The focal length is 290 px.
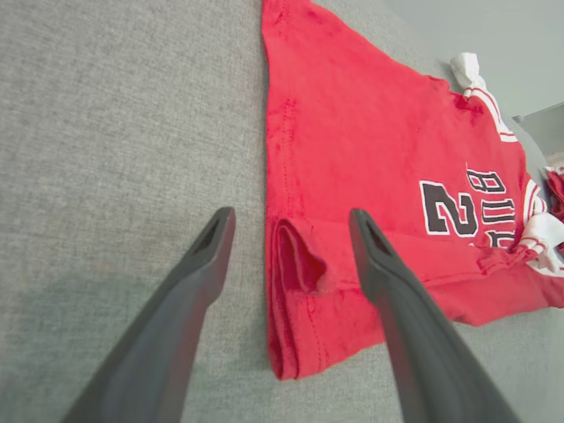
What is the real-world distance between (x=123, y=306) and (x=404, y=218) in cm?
18.2

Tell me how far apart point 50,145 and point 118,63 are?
4.8 centimetres

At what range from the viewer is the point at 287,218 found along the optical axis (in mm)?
142

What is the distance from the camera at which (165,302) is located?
70mm

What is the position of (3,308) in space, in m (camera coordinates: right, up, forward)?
(-0.093, -0.033, 0.092)

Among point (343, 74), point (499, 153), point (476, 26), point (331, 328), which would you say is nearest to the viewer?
point (331, 328)

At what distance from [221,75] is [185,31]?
0.028 meters

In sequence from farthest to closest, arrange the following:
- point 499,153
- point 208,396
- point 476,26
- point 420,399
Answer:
point 476,26
point 499,153
point 208,396
point 420,399

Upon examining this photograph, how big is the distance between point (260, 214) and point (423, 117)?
0.191 meters

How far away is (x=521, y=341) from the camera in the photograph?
294mm

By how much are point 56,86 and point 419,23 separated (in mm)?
782

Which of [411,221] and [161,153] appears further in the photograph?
[411,221]

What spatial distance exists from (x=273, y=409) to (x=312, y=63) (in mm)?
203

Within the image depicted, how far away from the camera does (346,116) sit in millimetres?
195

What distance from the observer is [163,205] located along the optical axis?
0.124m

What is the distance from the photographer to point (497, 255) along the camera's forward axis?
9.51 inches

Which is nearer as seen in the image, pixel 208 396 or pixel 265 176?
pixel 208 396

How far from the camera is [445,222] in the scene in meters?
0.234

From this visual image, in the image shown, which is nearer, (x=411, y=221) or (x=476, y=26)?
(x=411, y=221)

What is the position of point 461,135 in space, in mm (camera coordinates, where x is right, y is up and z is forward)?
(183, 78, 285)

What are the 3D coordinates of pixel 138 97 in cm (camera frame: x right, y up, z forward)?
(-6.4, 5.2, 12.6)

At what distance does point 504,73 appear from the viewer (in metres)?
0.789

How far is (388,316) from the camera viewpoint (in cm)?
7.2
